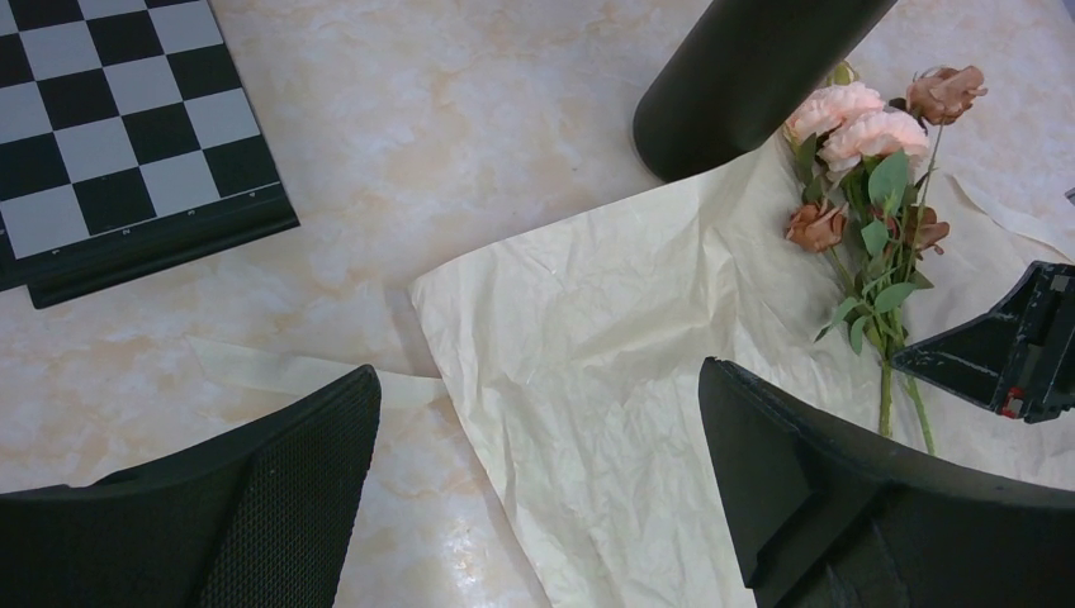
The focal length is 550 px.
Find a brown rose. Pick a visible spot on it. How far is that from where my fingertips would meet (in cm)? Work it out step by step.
Where the fingertips would meet: at (546, 375), depth: about 14.9 cm
Brown rose: at (815, 227), depth: about 42.1 cm
Forward = object depth - fingertip depth = 42.1 - 14.9 = 27.2 cm
Right of the fingertips: about 20.8 cm
Down from the fingertips: about -7.9 cm
Straight-line distance = sqrt(forward^2 + right^2 + down^2) = sqrt(27.2^2 + 20.8^2 + (-7.9)^2) = 35.1 cm
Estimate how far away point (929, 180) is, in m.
0.51
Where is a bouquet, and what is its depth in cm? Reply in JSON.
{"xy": [856, 133], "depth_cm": 42.1}
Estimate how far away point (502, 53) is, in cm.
44.7
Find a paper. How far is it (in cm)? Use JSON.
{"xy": [576, 316], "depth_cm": 37.5}
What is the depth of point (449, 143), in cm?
41.6
